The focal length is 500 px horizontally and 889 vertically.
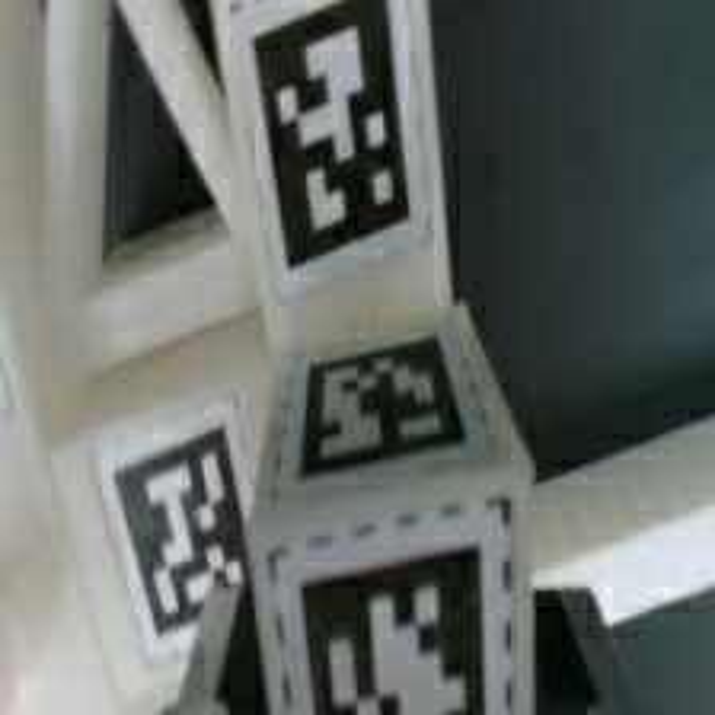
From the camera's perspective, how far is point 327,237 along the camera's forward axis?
0.10m

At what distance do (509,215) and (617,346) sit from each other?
2.12 inches

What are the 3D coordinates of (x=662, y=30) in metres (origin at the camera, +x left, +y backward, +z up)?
(-0.101, -0.170, 0.061)

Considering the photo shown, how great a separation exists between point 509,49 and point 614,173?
47 mm

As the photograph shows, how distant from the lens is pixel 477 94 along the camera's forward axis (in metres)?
0.17

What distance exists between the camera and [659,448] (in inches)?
7.91

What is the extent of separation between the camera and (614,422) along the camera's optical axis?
202 millimetres

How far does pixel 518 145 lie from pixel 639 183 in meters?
0.04

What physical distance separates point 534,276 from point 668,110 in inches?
2.13

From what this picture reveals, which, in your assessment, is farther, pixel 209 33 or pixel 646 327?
pixel 646 327

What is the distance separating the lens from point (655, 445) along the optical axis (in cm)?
20.3

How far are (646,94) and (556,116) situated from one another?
31mm

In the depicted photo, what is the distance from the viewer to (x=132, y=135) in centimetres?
17.0

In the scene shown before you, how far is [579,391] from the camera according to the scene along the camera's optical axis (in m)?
0.20

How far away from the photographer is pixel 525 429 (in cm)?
20.2

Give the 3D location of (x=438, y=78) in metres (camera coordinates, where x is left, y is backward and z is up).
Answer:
(-0.026, -0.170, 0.052)

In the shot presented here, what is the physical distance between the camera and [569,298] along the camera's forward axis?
0.19m

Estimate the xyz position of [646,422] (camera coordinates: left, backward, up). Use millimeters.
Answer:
(-113, -203, -16)

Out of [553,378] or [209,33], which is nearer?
[209,33]

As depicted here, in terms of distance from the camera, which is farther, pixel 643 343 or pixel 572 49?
pixel 643 343
